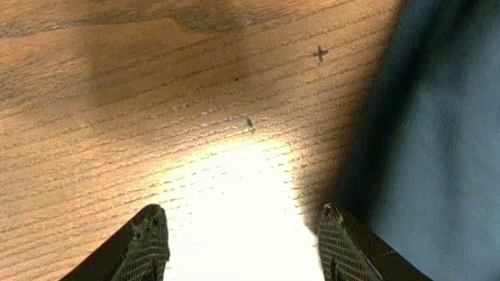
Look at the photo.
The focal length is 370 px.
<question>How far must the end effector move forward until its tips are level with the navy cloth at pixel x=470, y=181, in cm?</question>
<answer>4.3 cm</answer>
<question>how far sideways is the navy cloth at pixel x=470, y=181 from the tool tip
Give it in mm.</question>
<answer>90 mm to the right</answer>
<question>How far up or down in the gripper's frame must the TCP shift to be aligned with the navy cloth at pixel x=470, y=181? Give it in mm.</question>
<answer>22 mm down</answer>
